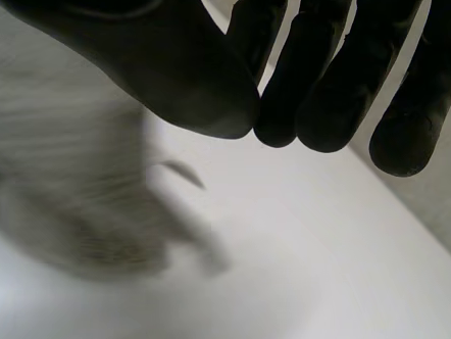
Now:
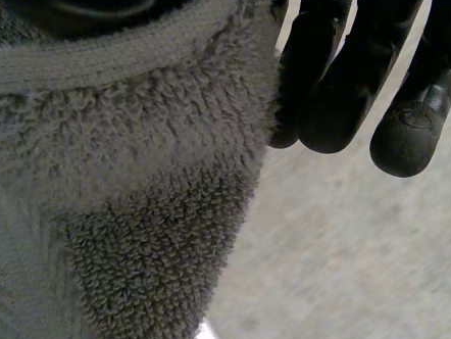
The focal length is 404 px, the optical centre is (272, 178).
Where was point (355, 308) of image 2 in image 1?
out of view
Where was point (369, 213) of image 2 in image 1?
out of view
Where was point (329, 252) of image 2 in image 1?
out of view
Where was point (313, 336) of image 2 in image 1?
out of view
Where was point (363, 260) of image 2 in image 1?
out of view
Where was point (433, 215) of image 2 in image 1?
out of view
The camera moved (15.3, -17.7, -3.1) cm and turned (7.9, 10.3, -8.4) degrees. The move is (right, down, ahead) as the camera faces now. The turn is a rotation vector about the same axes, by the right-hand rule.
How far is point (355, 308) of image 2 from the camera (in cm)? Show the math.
Match in image 1: out of view, so can't triangulate
Depth ~ 66.4 cm
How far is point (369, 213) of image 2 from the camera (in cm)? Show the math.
Match in image 1: out of view, so can't triangulate
Depth ~ 67.3 cm
